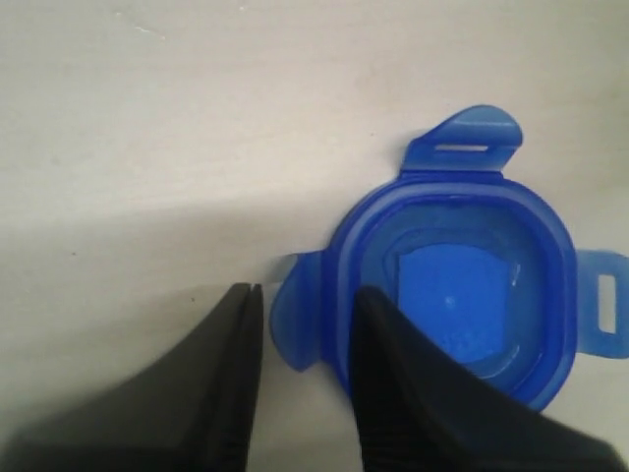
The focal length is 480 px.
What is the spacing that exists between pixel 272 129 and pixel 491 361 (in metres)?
0.102

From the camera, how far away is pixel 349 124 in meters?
0.152

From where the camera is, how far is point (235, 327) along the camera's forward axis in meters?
0.094

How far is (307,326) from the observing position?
0.145 metres

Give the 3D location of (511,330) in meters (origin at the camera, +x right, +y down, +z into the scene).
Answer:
(0.065, 0.038, 0.159)

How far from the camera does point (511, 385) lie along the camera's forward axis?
0.158m

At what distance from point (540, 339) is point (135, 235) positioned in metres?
0.132

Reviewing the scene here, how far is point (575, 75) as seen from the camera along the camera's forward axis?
16.5 centimetres

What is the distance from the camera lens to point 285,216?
14.8 centimetres

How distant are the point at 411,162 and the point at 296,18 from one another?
5.7cm

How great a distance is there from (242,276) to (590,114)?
0.128m

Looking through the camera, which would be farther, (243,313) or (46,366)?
(46,366)

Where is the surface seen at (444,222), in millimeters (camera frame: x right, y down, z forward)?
(43, 3, 156)

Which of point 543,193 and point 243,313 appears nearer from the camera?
point 243,313

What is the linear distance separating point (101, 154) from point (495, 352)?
5.38 inches

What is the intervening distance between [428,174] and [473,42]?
46mm

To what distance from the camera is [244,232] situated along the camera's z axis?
0.146 meters

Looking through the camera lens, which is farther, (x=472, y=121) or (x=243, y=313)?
(x=472, y=121)

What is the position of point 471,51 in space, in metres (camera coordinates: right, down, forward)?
(0.052, -0.053, 0.159)

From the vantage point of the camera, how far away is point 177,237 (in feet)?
0.470

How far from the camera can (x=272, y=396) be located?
14.7 centimetres
